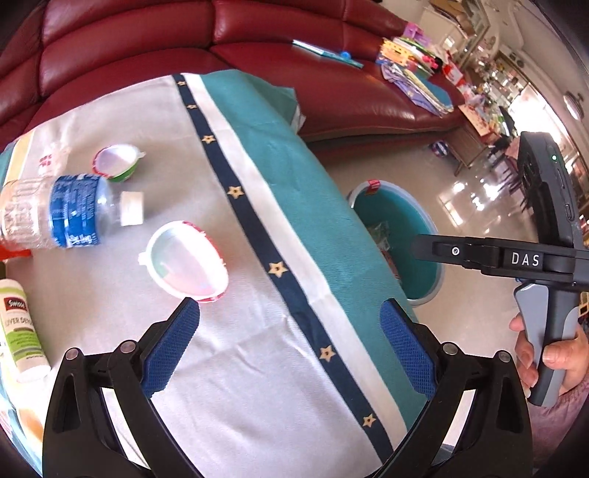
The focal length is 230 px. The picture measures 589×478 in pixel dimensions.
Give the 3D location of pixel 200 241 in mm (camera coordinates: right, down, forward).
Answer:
(-68, 1, 167)

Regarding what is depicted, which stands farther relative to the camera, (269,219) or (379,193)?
(379,193)

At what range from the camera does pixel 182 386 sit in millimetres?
134

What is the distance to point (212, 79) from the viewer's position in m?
0.312

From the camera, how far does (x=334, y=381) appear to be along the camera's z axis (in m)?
0.168

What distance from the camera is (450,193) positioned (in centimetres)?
132.4

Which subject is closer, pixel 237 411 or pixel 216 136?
pixel 237 411

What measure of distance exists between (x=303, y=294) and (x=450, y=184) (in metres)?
1.801

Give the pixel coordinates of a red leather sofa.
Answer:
[295,40]

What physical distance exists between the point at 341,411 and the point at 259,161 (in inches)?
10.82

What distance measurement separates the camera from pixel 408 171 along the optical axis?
4.020 ft

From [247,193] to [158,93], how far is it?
0.853ft

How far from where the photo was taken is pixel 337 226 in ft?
0.786

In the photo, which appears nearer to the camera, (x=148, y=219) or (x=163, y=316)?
(x=163, y=316)

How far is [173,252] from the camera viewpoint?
17.1 centimetres

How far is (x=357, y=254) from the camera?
0.231 meters

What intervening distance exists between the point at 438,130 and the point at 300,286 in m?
1.466

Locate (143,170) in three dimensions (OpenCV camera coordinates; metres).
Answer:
(-0.159, -0.075, 0.204)
